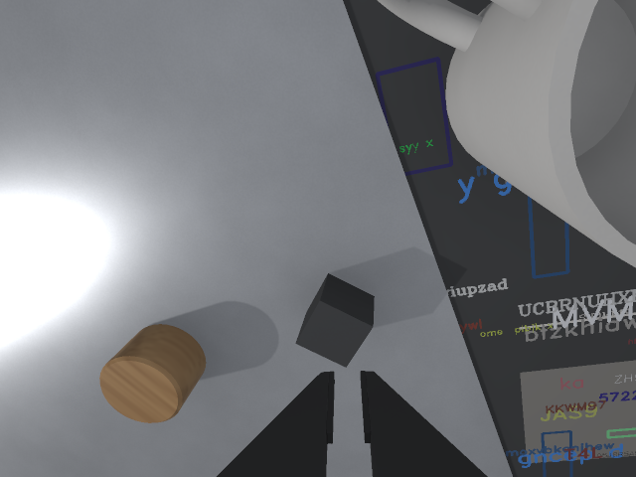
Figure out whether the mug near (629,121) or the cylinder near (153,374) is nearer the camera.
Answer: The mug.
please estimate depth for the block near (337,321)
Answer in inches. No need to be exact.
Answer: About 6 in.
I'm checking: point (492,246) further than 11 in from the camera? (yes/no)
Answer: No.
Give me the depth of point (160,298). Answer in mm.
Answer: About 186 mm.
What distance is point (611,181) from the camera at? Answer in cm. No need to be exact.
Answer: About 10 cm.
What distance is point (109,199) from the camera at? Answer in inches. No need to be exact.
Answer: About 7 in.
